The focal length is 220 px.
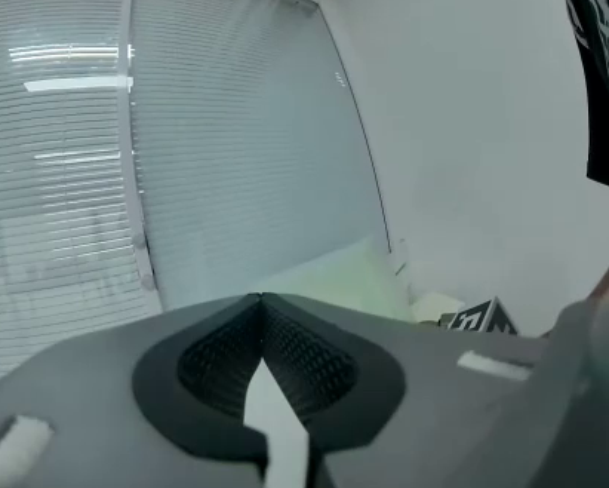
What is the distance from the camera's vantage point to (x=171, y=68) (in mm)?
467

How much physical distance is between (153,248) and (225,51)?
72.9 cm

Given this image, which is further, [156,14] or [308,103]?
[308,103]

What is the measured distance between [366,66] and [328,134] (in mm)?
676

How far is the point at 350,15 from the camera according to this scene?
3.395 ft

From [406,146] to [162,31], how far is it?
1219mm

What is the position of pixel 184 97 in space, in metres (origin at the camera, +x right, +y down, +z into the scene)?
(-0.356, -0.430, 0.508)

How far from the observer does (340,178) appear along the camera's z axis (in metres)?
0.948

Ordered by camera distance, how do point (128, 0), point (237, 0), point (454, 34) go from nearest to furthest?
1. point (128, 0)
2. point (237, 0)
3. point (454, 34)

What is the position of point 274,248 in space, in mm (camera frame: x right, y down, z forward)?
(-96, 16, 736)

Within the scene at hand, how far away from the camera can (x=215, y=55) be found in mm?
556

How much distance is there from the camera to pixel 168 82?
46.9 cm

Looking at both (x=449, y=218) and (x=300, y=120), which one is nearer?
(x=300, y=120)

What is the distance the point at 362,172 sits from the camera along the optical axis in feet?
3.472

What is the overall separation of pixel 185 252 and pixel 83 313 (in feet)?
0.991

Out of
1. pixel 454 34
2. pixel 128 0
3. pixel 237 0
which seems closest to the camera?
pixel 128 0

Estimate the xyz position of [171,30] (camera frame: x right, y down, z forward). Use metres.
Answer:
(-0.432, -0.698, 0.440)

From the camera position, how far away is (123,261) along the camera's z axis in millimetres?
445

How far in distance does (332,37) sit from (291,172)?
98.6 centimetres

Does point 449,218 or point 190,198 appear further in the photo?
point 449,218

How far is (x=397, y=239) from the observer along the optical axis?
119.8 cm

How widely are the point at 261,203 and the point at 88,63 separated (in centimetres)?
68.8

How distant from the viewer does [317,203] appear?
0.862 m
